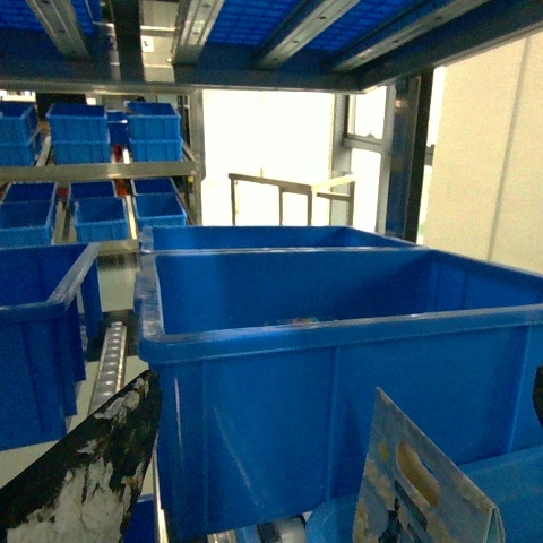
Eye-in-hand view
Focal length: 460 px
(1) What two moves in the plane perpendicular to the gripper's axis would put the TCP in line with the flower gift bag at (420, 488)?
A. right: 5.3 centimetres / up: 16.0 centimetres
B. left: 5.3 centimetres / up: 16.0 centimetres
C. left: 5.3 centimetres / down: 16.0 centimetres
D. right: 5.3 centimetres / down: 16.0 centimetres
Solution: D. right: 5.3 centimetres / down: 16.0 centimetres
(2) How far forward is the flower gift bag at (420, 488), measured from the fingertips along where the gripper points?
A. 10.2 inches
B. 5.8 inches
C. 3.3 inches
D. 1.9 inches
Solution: C. 3.3 inches
